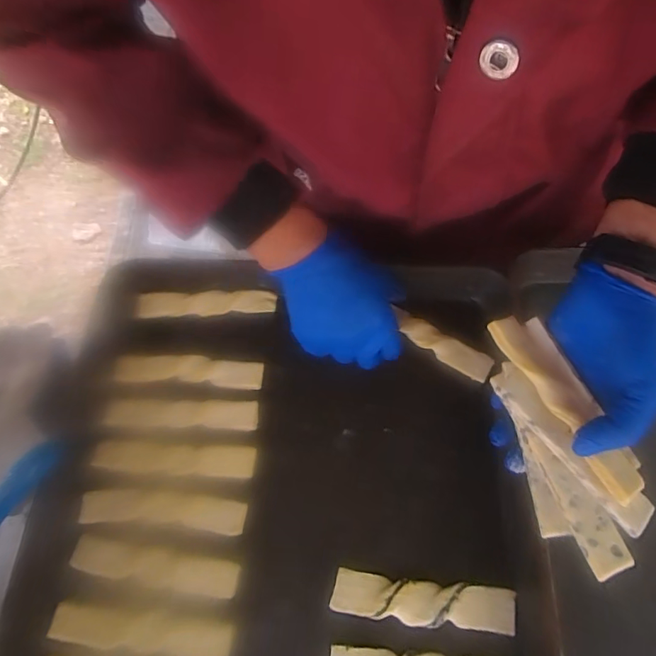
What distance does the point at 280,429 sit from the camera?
1.523 feet

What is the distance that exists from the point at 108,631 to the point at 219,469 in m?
0.138

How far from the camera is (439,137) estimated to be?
199 millimetres

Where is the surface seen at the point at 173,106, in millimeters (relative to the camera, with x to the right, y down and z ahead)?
(-102, -150, 322)

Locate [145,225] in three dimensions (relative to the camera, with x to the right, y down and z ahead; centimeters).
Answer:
(-49.7, -29.0, 137.0)

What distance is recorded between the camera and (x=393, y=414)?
1.490 feet

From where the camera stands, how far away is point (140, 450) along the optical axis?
0.471 m

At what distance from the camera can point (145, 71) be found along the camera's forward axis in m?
0.313

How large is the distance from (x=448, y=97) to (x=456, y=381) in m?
0.317

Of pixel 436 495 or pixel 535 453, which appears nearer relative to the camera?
pixel 535 453

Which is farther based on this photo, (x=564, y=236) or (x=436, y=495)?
(x=564, y=236)

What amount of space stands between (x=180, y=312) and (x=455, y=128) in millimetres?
384

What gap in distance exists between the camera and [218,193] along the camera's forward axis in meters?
0.336

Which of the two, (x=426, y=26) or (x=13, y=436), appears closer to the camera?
(x=426, y=26)

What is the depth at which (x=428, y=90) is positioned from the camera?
0.211 meters

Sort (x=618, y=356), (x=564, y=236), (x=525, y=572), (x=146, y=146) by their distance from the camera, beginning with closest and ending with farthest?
(x=618, y=356)
(x=146, y=146)
(x=525, y=572)
(x=564, y=236)

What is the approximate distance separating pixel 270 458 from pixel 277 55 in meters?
0.343

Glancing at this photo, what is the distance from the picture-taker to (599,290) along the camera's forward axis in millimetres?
294

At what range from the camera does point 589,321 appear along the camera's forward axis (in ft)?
0.986

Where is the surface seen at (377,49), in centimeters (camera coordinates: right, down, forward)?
(2.2, -12.3, 19.9)

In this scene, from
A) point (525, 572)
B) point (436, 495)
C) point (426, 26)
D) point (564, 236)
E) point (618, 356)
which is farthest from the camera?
point (564, 236)

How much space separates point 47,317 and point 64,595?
1.944 m

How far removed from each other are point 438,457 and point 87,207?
234.1cm
